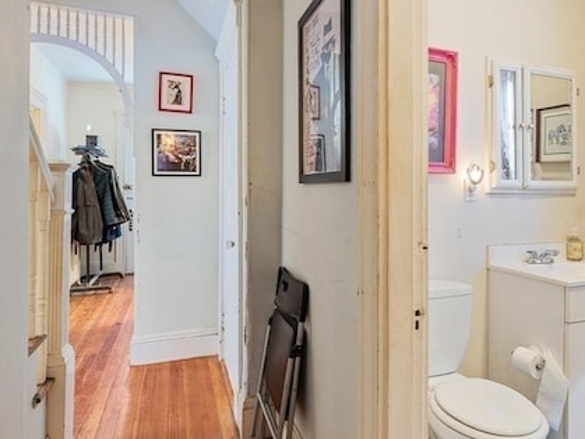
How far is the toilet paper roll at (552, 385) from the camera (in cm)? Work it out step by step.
Opposite edges: (553, 355), (551, 431)
Actual size ≈ 32.8 cm
Size in the image = √((553 - 551)² + (431 - 355)²) = 76 px
Focal length ≈ 400 px
Distance = focal length · actual size / size in the image = 400 · 32.8 / 76 = 172.6 cm
